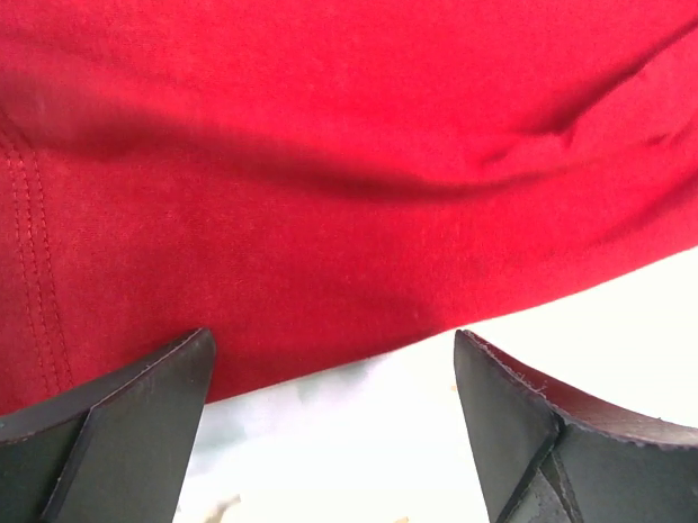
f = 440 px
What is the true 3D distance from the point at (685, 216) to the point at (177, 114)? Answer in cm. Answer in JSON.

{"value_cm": 20.5}

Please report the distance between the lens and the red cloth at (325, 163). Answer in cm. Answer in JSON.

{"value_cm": 14.7}

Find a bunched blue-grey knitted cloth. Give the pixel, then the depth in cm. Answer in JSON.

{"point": null, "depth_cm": null}

